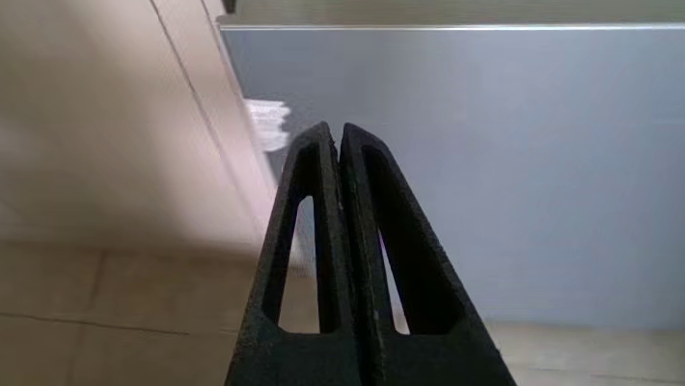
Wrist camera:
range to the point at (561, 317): 107 cm
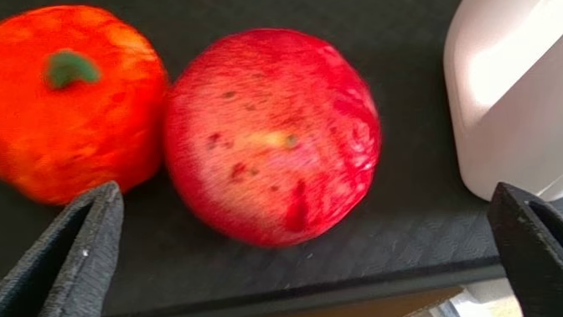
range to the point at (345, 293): 22 cm
